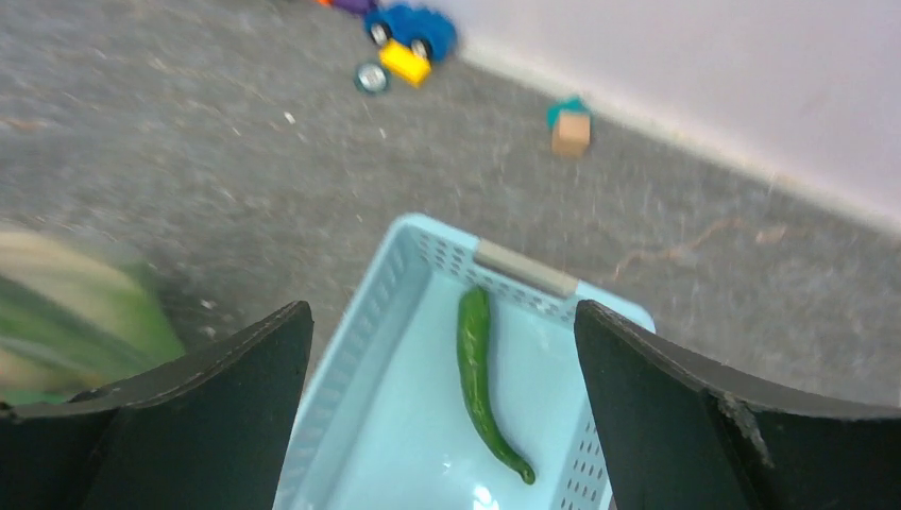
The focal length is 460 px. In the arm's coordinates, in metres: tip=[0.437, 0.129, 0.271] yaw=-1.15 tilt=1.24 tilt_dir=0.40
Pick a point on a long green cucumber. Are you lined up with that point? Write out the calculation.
Long green cucumber: pixel (474, 319)
Going straight down, the gripper lands at: (429, 380)
Offset right in the picture ≈ 0.036 m
Offset up in the picture ≈ 0.046 m
Picture right, in the arm's axes = (cos(yaw), sin(yaw)) = (cos(-1.15), sin(-1.15)) = (0.408, -0.913)
Picture up, in the arm's axes = (-sin(yaw), cos(yaw)) = (0.913, 0.408)
Move = offset right · picture right + offset up · picture up = 0.036 · (0.408, -0.913) + 0.046 · (0.913, 0.408) = (0.057, -0.014) m
New position = tip + move = (0.437, 0.129) + (0.057, -0.014) = (0.494, 0.115) m
Length of the move = √(0.057² + (-0.014)²) = 0.059 m
Lined up (within 0.02 m)? 0.059 ≥ 0.02, so no
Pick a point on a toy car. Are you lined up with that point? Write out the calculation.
Toy car: pixel (418, 27)
Going straight down, the gripper lands at: (429, 380)
Offset right in the picture ≈ -0.018 m
Offset up in the picture ≈ 0.357 m
Picture right, in the arm's axes = (cos(yaw), sin(yaw)) = (cos(-1.15), sin(-1.15)) = (0.408, -0.913)
Picture up, in the arm's axes = (-sin(yaw), cos(yaw)) = (0.913, 0.408)
Move = offset right · picture right + offset up · picture up = -0.018 · (0.408, -0.913) + 0.357 · (0.913, 0.408) = (0.319, 0.162) m
New position = tip + move = (0.437, 0.129) + (0.319, 0.162) = (0.756, 0.291) m
Length of the move = √(0.319² + 0.162²) = 0.358 m
Lined up (within 0.02 m)? 0.358 ≥ 0.02, so no
